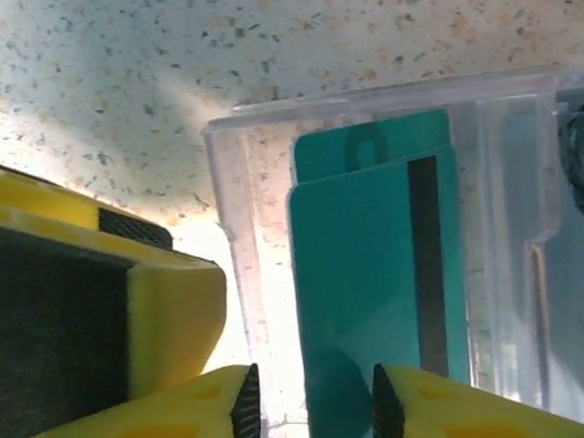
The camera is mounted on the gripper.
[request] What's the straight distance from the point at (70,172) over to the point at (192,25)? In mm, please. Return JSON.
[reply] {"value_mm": 72}
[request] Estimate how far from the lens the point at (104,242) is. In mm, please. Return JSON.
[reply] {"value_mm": 85}
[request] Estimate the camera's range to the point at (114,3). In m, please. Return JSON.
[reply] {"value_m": 0.160}
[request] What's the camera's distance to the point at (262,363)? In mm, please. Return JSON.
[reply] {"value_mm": 175}
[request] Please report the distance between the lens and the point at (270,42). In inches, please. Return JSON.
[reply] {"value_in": 5.7}
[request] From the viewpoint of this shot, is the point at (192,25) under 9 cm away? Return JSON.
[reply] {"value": false}
